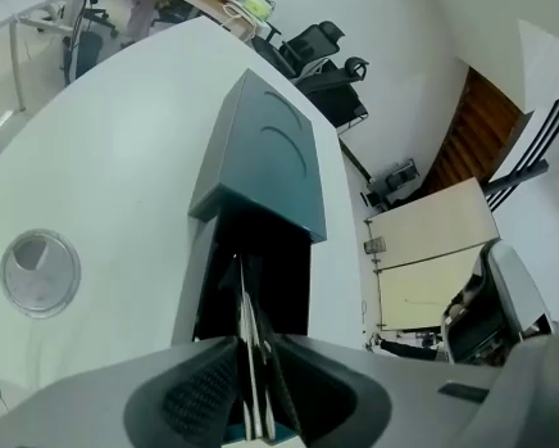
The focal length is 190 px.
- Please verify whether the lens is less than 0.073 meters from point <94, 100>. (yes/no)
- No.
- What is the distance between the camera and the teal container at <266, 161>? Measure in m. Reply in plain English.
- It's about 0.2 meters away.
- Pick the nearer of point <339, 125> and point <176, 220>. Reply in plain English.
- Going with point <176, 220>.
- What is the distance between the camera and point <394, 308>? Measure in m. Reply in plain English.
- Approximately 2.8 meters.
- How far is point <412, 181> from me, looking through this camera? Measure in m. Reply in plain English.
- Close to 5.0 meters.
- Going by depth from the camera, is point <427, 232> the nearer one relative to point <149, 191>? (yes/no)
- No.
